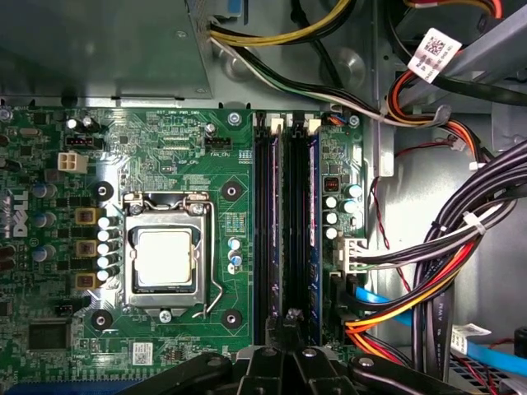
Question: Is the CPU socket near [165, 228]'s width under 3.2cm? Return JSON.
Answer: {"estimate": false}

